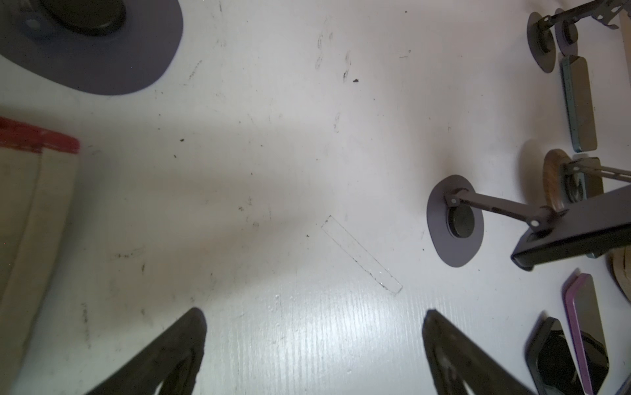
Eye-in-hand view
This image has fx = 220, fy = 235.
Question: The phone @ (549, 357) — left of the gripper or not? Yes or no?
Answer: No.

Question: vertical offset, wrist-cam image, gripper line to the phone @ (549, 357)
Tell me briefly.
Answer: That's 7.5in down, gripper frame.

Question: Moving forward 6in along where it's aimed, does the hand stay short of the phone @ (549, 357)? Yes or no?
Answer: No.

